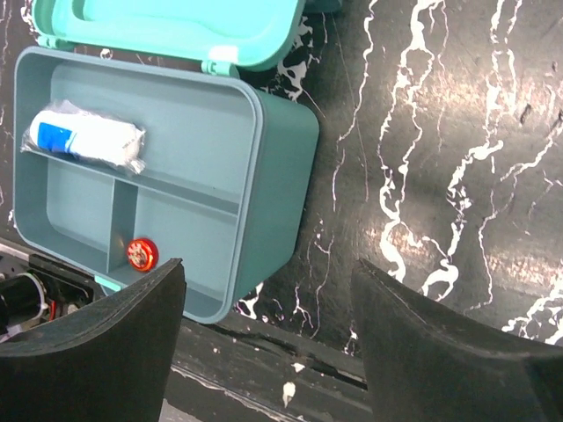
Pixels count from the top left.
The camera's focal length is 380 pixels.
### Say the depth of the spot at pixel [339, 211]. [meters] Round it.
0.34 m

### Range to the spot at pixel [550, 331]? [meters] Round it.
0.29 m

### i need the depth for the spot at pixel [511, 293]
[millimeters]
294 mm

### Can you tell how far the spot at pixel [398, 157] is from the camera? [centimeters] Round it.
31 cm

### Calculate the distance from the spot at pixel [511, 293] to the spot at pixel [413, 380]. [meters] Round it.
0.26 m

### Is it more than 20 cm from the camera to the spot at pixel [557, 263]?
yes

